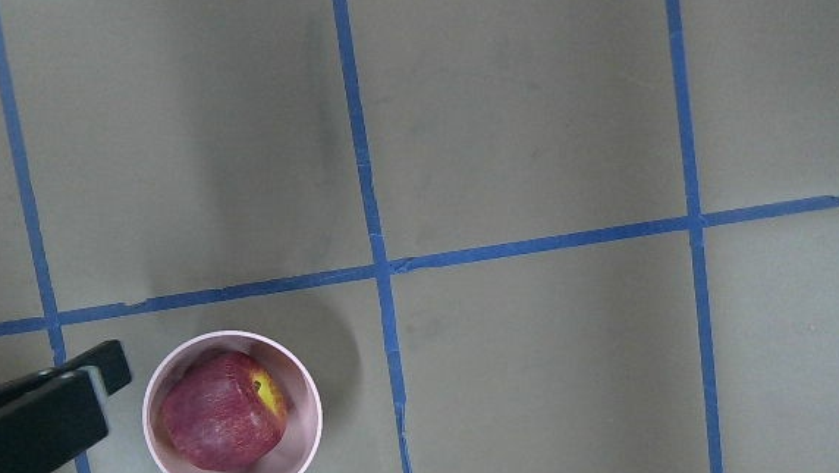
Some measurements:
Any idea how wide the apple near column 225, row 410 is? Use mm. No need to be exact. Tell me briefly.
My estimate is 77 mm.

